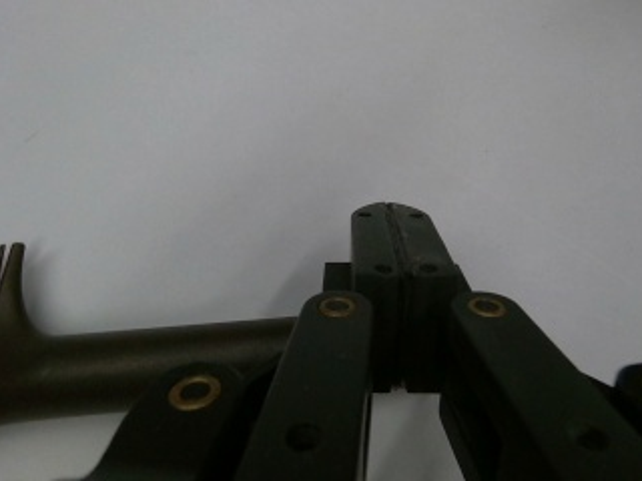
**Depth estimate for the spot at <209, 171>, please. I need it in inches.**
5.4 in

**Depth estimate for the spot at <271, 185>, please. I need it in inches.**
5.3 in

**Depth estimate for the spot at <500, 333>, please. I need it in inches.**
2.5 in

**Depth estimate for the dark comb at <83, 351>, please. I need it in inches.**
4.2 in

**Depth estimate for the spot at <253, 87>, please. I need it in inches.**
5.9 in

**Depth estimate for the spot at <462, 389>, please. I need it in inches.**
2.8 in

